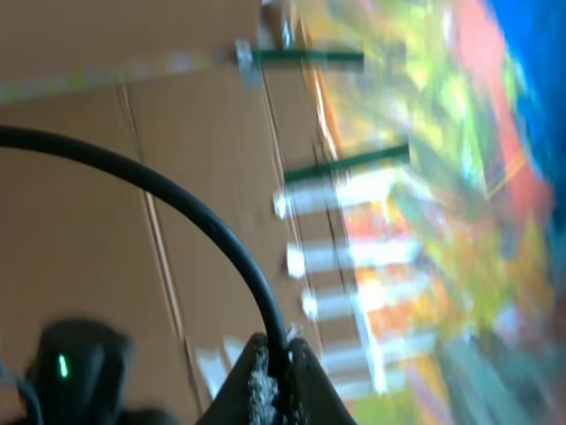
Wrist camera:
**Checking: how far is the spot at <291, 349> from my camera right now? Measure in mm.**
Around 83 mm

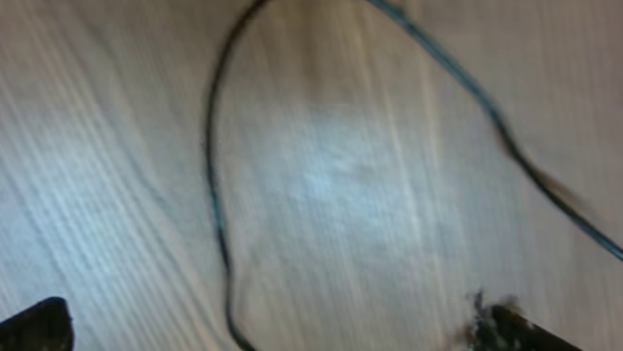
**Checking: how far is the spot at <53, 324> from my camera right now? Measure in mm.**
Around 84 mm

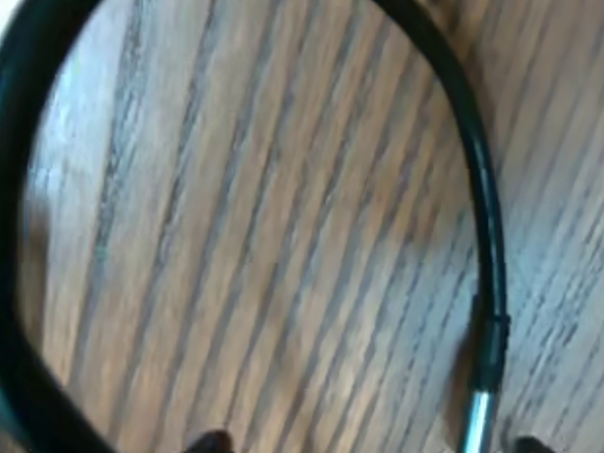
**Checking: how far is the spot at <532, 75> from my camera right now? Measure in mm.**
Around 117 mm

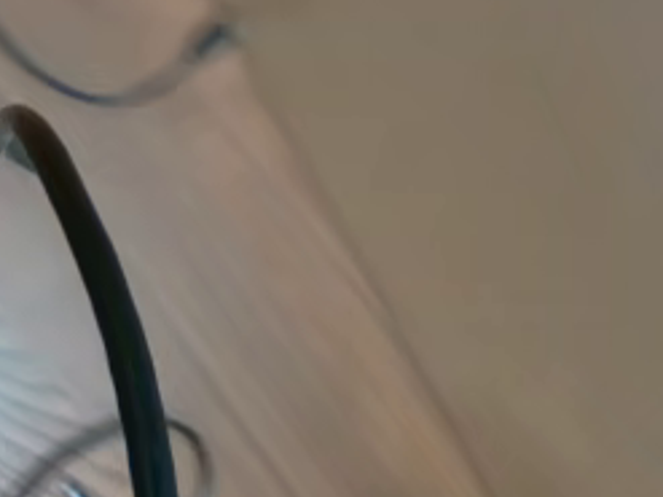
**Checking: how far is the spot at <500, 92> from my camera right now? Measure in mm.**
Around 536 mm

